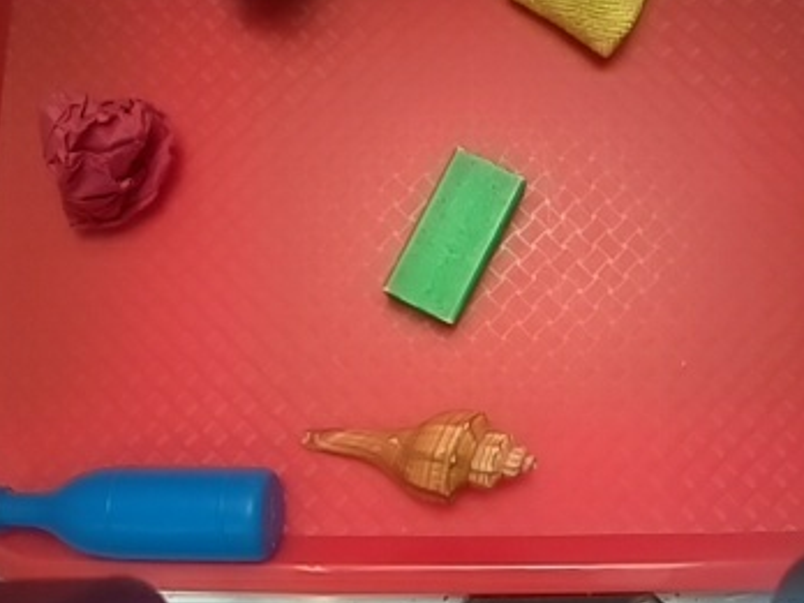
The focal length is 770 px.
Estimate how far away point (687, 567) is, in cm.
27.3
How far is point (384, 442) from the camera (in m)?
0.279
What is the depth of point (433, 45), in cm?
30.5
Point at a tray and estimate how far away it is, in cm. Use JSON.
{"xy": [735, 317], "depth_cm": 29.0}
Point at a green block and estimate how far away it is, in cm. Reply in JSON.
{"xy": [463, 222], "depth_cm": 28.1}
